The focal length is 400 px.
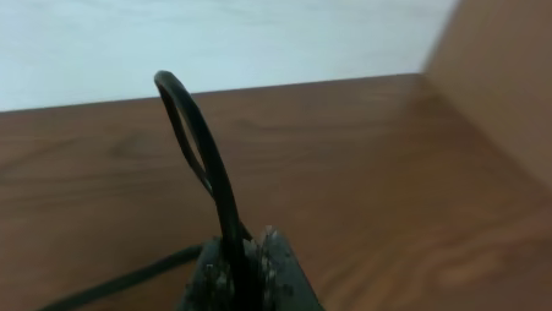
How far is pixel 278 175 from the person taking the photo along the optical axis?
488 millimetres

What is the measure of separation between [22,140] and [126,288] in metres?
0.224

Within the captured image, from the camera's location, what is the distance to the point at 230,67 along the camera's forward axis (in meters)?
0.561

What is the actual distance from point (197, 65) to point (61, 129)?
7.59 inches

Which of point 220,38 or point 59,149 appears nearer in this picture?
point 59,149

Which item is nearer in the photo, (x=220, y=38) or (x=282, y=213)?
(x=282, y=213)

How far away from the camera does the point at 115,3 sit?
42.2 centimetres

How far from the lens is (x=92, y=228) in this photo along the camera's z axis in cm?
37.7

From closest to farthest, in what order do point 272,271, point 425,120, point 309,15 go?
point 272,271 → point 309,15 → point 425,120

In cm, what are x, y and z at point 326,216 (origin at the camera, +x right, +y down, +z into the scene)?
(5.5, 6.8, 46.2)

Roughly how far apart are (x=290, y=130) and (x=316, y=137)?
37 mm

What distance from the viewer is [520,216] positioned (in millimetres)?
543

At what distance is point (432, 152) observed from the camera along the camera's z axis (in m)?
0.595

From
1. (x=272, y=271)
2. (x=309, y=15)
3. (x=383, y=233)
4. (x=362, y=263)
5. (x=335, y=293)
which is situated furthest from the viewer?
(x=309, y=15)

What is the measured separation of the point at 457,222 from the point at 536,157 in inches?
7.99

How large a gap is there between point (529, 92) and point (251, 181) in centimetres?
43.0

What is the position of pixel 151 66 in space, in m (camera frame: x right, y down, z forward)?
(-0.164, -0.116, 0.501)

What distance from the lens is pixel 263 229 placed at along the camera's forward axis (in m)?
0.425

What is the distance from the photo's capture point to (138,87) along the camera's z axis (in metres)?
0.513

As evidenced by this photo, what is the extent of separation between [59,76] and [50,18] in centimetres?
7.5

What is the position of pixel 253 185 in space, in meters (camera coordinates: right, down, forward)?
(-0.027, 0.035, 0.467)

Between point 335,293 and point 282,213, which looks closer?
point 335,293

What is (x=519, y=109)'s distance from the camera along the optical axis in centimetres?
61.7
